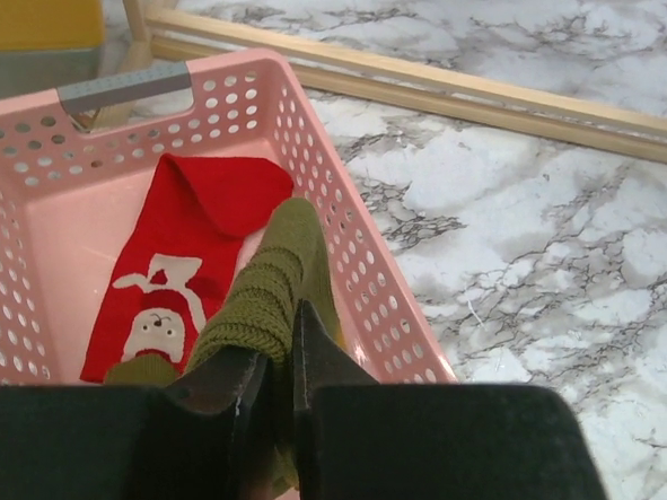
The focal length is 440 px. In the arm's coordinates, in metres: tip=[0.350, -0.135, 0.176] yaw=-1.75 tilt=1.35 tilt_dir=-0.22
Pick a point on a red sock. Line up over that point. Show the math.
Red sock: pixel (204, 203)
Spot straight below the gripper: (289, 309)
Error right in the image ~ -0.047 m
Error up in the image ~ 0.117 m
Image right, in the arm's axes = (cos(yaw), sin(yaw)) = (cos(-1.75), sin(-1.75)) = (-0.178, -0.984)
Image up, in the arm's axes = (-sin(yaw), cos(yaw)) = (0.984, -0.178)
Move = error right * image right + error up * image up = -0.047 * (-0.178, -0.984) + 0.117 * (0.984, -0.178) = (0.123, 0.025) m
Target = tip + move = (0.350, -0.135) + (0.123, 0.025) = (0.473, -0.110) m
Distance to move = sqrt(0.123**2 + 0.025**2) = 0.126 m
Lined up before moving (within 0.02 m)? 0.126 >= 0.02, so no
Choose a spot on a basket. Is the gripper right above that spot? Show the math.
Basket: pixel (46, 194)
Spot straight below the gripper: (289, 309)
Error right in the image ~ -0.163 m
Error up in the image ~ 0.132 m
Image right, in the arm's axes = (cos(yaw), sin(yaw)) = (cos(-1.75), sin(-1.75)) = (-0.178, -0.984)
Image up, in the arm's axes = (-sin(yaw), cos(yaw)) = (0.984, -0.178)
Move = error right * image right + error up * image up = -0.163 * (-0.178, -0.984) + 0.132 * (0.984, -0.178) = (0.159, 0.137) m
Target = tip + move = (0.350, -0.135) + (0.159, 0.137) = (0.509, 0.002) m
Distance to move = sqrt(0.159**2 + 0.137**2) = 0.210 m
Lined up (within 0.02 m)? 0.210 >= 0.02, so no
